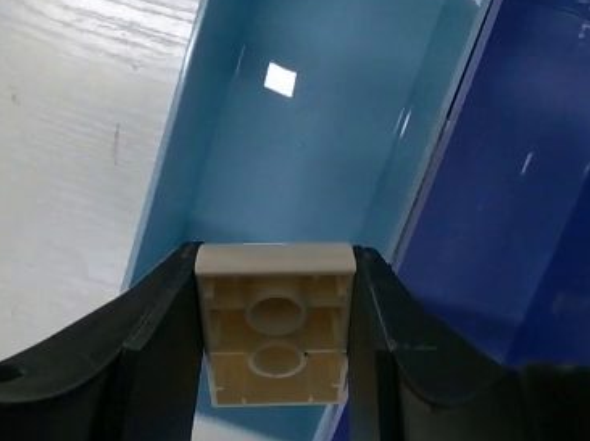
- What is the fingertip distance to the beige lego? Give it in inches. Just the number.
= 0.8
